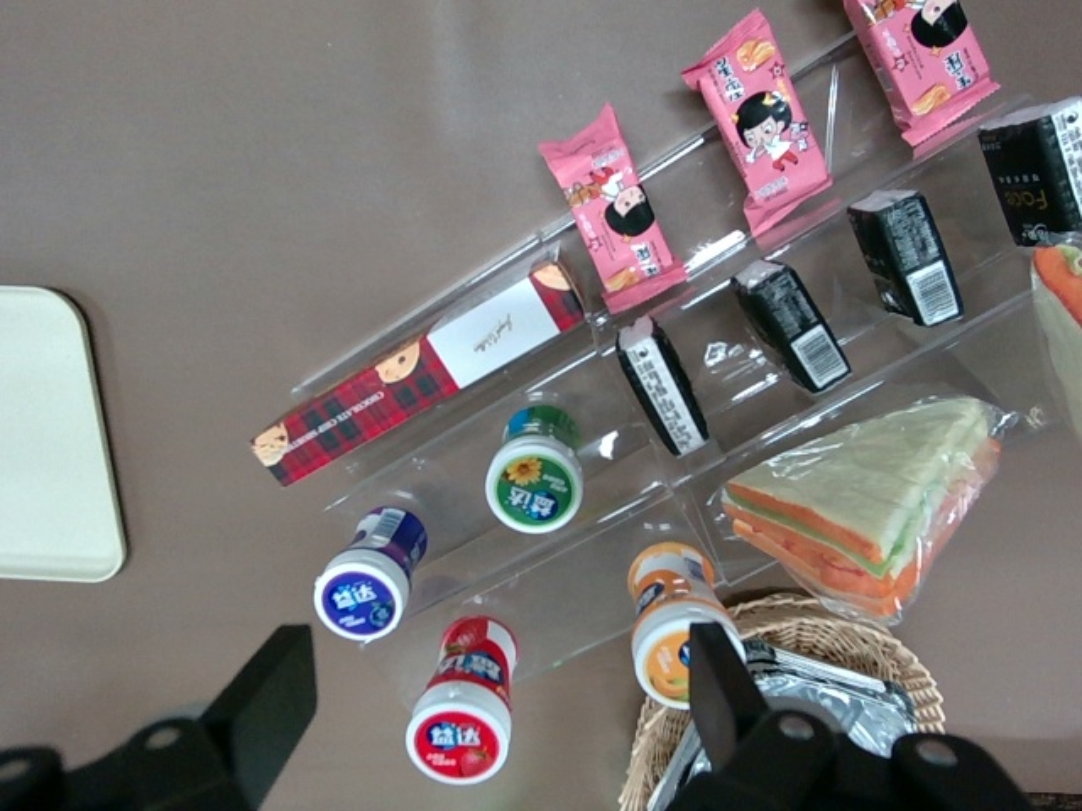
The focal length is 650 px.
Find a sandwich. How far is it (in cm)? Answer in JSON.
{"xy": [854, 507], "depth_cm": 29.2}
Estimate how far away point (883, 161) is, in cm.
45.9
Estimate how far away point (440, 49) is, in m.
0.459
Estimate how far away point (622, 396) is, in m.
0.489
